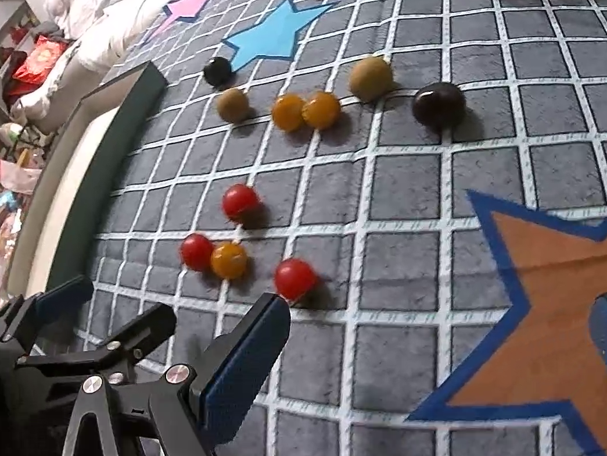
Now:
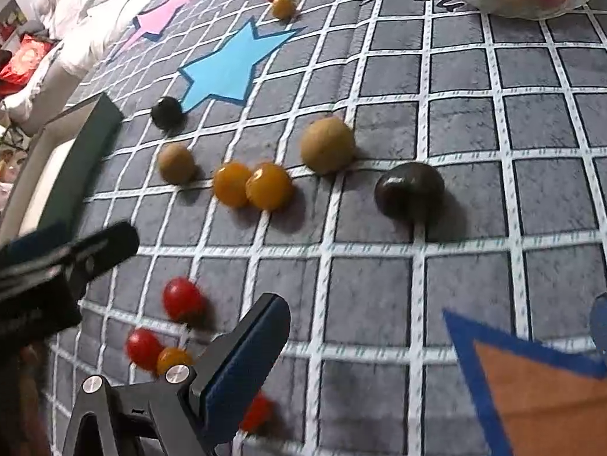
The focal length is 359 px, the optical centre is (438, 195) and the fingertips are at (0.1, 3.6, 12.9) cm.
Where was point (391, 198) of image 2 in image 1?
[426, 107]
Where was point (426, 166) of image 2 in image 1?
[451, 83]
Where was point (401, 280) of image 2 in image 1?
[432, 170]
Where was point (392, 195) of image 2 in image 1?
[427, 104]
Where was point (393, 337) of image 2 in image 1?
[426, 212]
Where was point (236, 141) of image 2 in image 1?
[286, 86]
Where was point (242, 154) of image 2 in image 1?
[293, 94]
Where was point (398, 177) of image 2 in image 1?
[430, 91]
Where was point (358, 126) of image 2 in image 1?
[394, 67]
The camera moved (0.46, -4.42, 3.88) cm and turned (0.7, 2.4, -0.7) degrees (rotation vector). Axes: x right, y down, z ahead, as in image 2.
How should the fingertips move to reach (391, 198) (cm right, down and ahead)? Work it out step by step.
In image 1: (426, 107)
Lens distortion: small
Without the rotation = (426, 107) rotated by (-0.7, -2.4, 0.7) degrees = (412, 111)
Parallax in y = 111 − 198 = -87 px
Pixels from centre = 111 − 195 = -84 px
Depth = (focal length × move down − pixels from centre × move ahead) ÷ parallax = (359 × (-4.42) − (-84) × 3.88) ÷ (-87) = (-1586.78 − (-325.92)) ÷ (-87) = -1260.86 ÷ (-87) = 14.5 cm
Right of the camera = (x − centre x) × depth ÷ focal length = (391 − 438) × 14.5 ÷ 359 = -1.9 cm
Down from the camera = (y − centre y) × depth ÷ focal length = (198 − 195) × 14.5 ÷ 359 = 0.1 cm
Offset = (right, down, depth) − fingertips = (-1.9, 0.1, 14.5) − (0.1, 3.6, 12.9) = (-2.0, -3.5, 1.6) cm
Between the fingers? no
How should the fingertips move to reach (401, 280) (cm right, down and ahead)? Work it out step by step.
In image 1: (432, 170)
Lens distortion: small
Without the rotation = (432, 170) rotated by (-0.7, -2.4, 0.7) degrees = (417, 174)
Parallax in y = 174 − 280 = -106 px
Pixels from centre = 174 − 195 = -21 px
Depth = (focal length × move down − pixels from centre × move ahead) ÷ parallax = (359 × (-4.42) − (-21) × 3.88) ÷ (-106) = (-1586.78 − (-81.48)) ÷ (-106) = -1505.3 ÷ (-106) = 14.2 cm
Right of the camera = (x − centre x) × depth ÷ focal length = (401 − 438) × 14.2 ÷ 359 = -1.5 cm
Down from the camera = (y − centre y) × depth ÷ focal length = (280 − 195) × 14.2 ÷ 359 = 3.4 cm
Offset = (right, down, depth) − fingertips = (-1.5, 3.4, 14.2) − (0.1, 3.6, 12.9) = (-1.6, -0.2, 1.3) cm
Between the fingers? maybe
